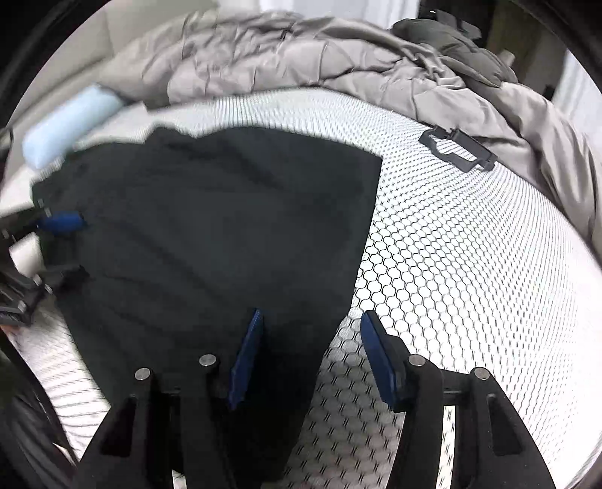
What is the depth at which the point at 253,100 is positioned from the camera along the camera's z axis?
44.1 centimetres

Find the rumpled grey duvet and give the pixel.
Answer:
(301, 56)

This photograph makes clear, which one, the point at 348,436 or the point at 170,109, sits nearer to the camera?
the point at 348,436

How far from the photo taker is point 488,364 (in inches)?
4.82

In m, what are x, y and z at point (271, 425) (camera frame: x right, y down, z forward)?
(-0.021, 0.090, 0.099)

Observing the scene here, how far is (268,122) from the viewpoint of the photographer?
1.165 feet

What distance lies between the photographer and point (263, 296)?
13.6 cm

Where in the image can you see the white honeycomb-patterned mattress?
(470,271)

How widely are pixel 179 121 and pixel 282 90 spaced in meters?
0.262

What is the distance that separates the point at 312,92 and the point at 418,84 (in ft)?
0.876

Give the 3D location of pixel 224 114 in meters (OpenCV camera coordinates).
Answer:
(-0.180, -0.298, 0.389)

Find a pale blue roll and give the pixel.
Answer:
(67,124)

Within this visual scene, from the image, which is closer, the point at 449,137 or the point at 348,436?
the point at 348,436

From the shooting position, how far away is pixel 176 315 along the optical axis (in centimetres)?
12.2

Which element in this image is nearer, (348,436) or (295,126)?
(348,436)

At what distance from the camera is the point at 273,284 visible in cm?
14.1

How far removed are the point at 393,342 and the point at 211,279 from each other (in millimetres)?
112

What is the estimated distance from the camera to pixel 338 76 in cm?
45.0

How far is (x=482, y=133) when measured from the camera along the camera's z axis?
35.5cm

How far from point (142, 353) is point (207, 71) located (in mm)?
673
